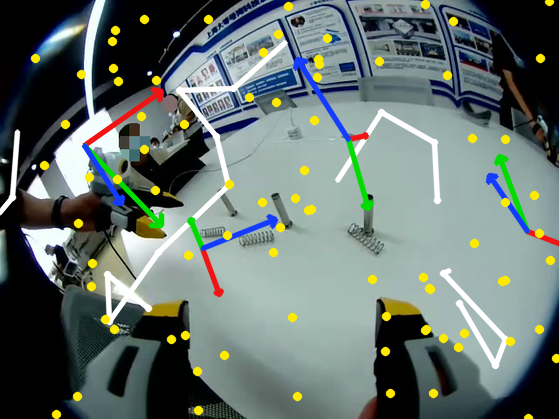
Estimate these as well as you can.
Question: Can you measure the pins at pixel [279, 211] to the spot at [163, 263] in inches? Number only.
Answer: 10.3

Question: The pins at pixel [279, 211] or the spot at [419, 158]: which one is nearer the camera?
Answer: pins at pixel [279, 211]

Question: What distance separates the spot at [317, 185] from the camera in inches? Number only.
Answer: 13.1

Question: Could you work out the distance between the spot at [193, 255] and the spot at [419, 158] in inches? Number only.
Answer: 19.3

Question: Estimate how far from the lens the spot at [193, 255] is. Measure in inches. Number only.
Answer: 11.6

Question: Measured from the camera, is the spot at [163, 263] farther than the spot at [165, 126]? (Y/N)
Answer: N

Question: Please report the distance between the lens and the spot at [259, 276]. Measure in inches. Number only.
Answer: 8.9

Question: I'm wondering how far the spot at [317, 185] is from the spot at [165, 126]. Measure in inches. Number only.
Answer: 189.2

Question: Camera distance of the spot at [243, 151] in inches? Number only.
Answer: 24.7

